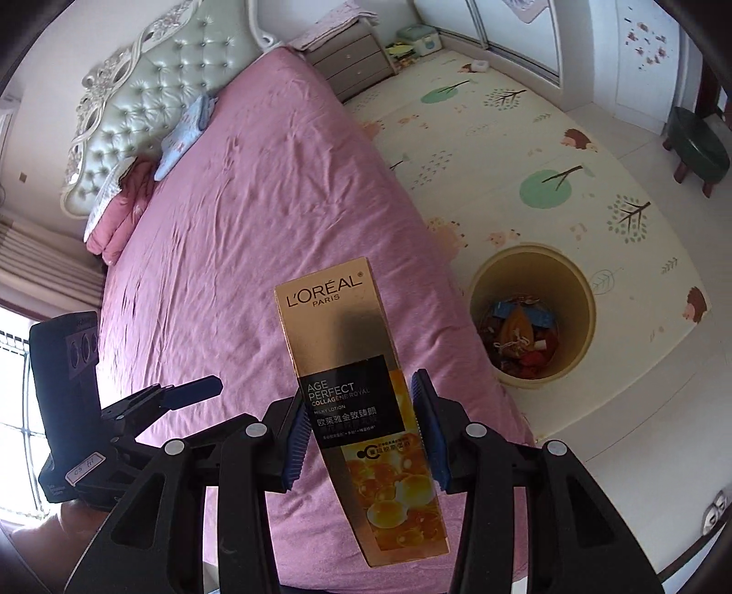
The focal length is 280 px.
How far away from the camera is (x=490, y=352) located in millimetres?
667

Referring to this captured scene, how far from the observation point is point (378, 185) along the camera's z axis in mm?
418

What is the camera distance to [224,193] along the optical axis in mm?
630

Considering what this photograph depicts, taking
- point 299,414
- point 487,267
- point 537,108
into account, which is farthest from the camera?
point 537,108

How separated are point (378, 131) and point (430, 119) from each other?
0.858ft

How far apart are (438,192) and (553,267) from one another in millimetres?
557

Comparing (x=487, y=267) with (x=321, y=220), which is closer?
(x=321, y=220)

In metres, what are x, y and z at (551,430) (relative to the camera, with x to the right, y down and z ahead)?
(0.514, 0.337, 0.592)

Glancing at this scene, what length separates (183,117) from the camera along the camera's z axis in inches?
46.20

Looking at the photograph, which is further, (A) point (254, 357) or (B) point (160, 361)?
(B) point (160, 361)

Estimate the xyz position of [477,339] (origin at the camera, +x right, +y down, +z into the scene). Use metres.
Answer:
(0.141, 0.040, 0.327)

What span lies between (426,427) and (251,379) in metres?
0.378

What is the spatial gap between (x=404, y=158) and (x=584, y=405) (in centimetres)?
110.4

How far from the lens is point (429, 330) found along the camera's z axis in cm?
31.0

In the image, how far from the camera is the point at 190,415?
0.475m

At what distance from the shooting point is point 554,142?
0.756 metres

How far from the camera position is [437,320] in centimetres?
31.2

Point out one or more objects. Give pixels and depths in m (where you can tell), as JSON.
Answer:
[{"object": "tufted headboard", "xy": [150, 77]}, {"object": "pink bed", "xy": [257, 216], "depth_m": 0.515}, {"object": "round yellow trash bin", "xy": [581, 292], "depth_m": 0.446}, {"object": "patterned play mat", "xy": [526, 137], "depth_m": 0.816}]
